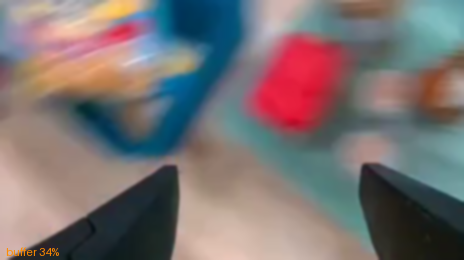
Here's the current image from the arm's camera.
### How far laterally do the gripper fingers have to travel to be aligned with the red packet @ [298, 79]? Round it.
Right 0.03 meters.

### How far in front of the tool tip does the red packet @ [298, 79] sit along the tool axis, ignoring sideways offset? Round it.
~0.16 meters.

